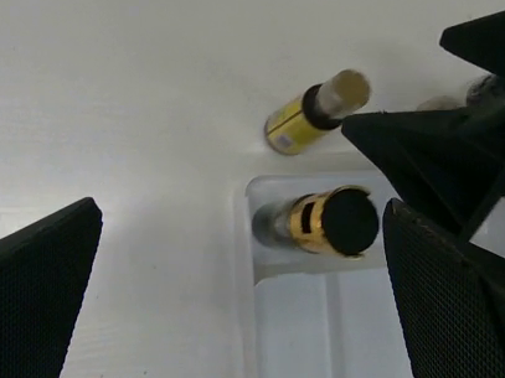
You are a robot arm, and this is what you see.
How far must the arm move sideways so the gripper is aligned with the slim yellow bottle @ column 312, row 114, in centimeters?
right: 4.4 centimeters
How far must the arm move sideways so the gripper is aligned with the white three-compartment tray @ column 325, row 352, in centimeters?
right: 6.7 centimeters
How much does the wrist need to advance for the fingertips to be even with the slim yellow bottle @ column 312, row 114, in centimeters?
about 16.6 centimeters
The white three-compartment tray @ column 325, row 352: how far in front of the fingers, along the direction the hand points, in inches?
about 2.2 inches
